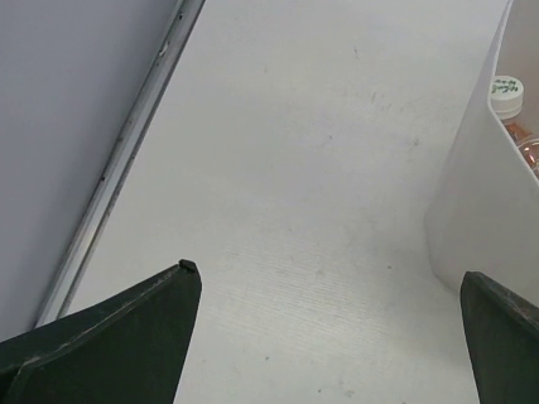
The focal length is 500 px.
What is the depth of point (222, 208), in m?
0.516
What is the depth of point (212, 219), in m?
0.512
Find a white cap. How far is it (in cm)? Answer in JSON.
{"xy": [505, 90], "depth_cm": 32.6}
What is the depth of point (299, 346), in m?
0.481
